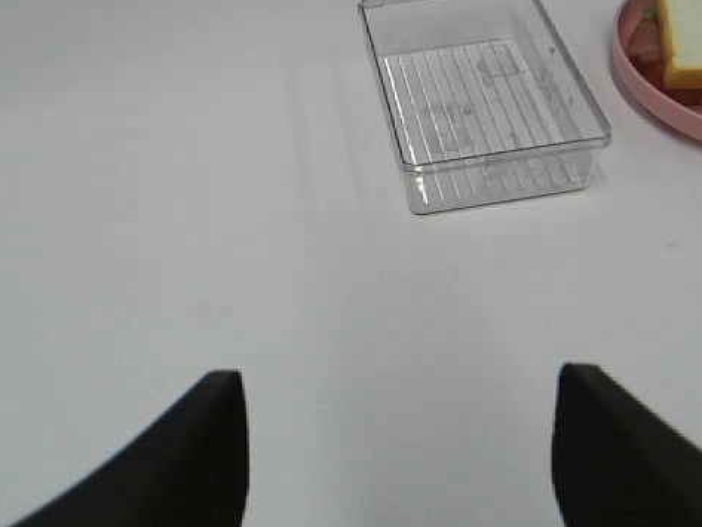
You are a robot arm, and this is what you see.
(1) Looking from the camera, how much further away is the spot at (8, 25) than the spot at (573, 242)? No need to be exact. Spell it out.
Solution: One hundred eighty-two millimetres
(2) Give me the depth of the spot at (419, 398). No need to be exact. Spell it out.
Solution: Three hundred ninety-three millimetres
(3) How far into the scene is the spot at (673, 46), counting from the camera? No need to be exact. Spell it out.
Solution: Four hundred ninety-two millimetres
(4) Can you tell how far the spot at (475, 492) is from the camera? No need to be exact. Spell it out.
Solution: Three hundred sixty millimetres
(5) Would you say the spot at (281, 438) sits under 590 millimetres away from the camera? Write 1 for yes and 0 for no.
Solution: 1
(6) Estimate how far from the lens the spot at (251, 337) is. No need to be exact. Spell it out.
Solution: Four hundred twenty-five millimetres
